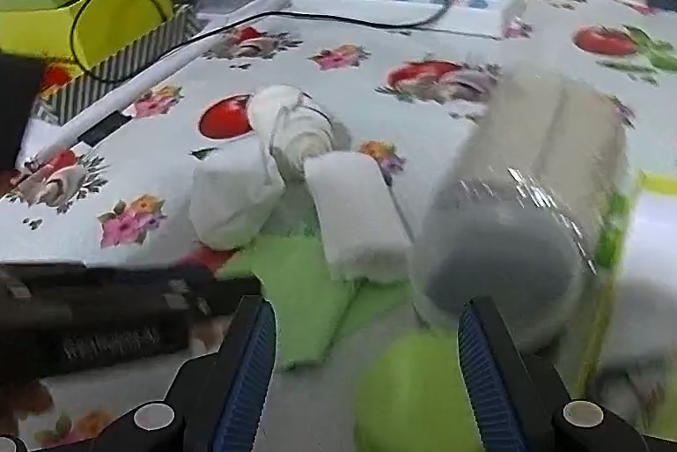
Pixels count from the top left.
[request] To put the white cloth near x=235, y=194 at the green cloth near x=309, y=301, which way in the frame must it move? Answer with up or down.
[reply] down
[request] Robot gripper fingers open to 2.8 cm: is the white cloth near x=235, y=194 narrow enough to fit between them? (yes/no)
[reply] No.
[request] what move in the camera's directions, left/right, up/down and forward/back, gets the white cloth near x=235, y=194 to where the white towel near x=363, y=234 is? In cm, please. Positive means right and down and forward.
[reply] 7.4, 1.9, -3.7
[request] Does the white towel near x=363, y=234 measure less than 10 cm in width? (yes/no)
[reply] Yes.
